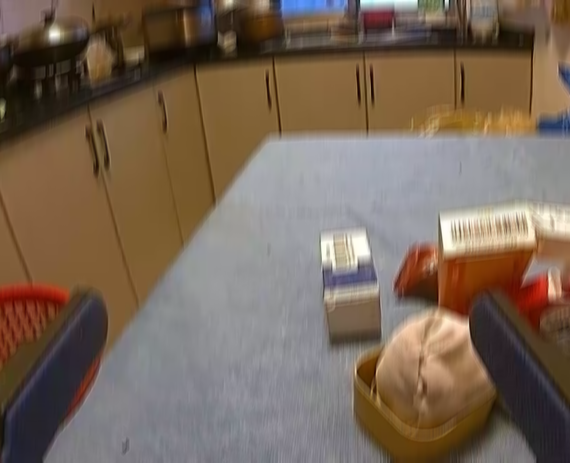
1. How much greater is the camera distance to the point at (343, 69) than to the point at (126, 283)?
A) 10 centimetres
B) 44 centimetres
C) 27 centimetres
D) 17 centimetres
C
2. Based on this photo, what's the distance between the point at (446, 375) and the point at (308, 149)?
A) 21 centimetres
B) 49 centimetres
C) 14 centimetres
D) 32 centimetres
B
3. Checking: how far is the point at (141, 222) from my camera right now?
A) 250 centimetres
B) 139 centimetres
B
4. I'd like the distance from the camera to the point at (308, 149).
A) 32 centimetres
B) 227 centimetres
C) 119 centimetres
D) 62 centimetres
D
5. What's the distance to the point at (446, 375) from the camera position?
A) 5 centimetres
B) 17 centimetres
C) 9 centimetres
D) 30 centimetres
B
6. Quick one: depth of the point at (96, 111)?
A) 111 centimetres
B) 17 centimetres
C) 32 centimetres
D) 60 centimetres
A
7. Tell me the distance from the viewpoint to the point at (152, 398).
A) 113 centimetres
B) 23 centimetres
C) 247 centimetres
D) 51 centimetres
B
